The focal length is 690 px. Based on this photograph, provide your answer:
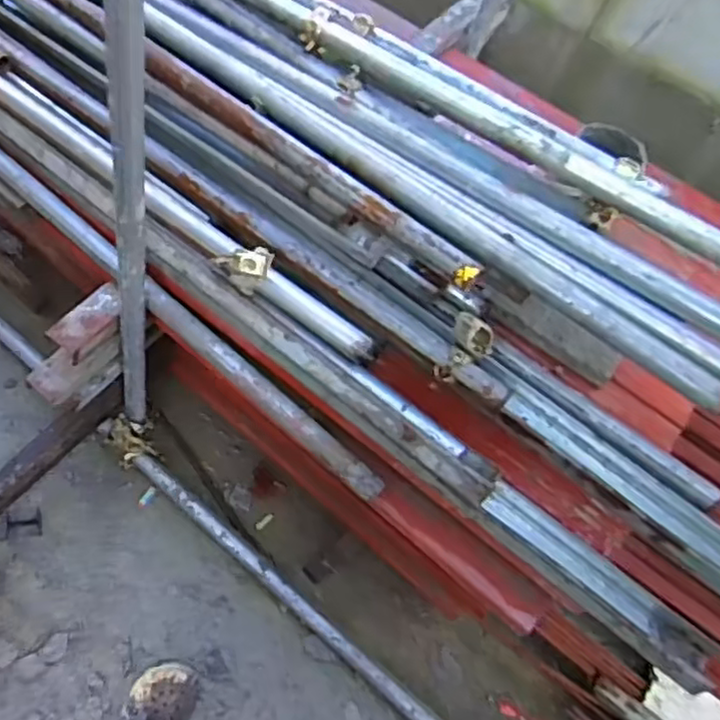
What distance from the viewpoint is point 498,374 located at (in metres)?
1.30

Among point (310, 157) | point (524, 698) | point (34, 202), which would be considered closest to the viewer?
point (310, 157)

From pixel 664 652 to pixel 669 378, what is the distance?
40.1cm

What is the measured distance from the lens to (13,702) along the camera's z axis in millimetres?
1271

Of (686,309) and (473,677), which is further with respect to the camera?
(473,677)

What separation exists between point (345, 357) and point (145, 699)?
0.79 meters

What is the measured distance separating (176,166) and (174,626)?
3.187 ft

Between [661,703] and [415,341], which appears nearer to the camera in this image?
[415,341]

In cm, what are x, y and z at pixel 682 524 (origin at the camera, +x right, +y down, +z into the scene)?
(47.5, 25.5, 122.1)

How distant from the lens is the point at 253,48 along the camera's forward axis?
131.2cm

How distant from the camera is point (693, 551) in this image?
1192 millimetres

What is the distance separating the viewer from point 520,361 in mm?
1375

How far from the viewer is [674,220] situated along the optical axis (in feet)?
4.06

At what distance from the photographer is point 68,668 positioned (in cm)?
134.4

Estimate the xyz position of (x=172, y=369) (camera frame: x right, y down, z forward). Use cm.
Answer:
(-46.7, 2.4, 163.8)

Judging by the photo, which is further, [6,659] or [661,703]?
[661,703]

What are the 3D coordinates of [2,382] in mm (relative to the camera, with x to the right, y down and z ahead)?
(-889, 58, 1574)

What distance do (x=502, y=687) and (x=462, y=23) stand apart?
1.70m

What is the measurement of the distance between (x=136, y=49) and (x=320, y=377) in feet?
2.00

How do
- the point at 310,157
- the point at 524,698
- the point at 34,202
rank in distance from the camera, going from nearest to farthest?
the point at 310,157 < the point at 34,202 < the point at 524,698

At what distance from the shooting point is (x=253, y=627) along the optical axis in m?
1.49

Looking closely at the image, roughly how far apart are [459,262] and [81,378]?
725 millimetres

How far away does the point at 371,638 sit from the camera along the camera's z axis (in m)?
1.55
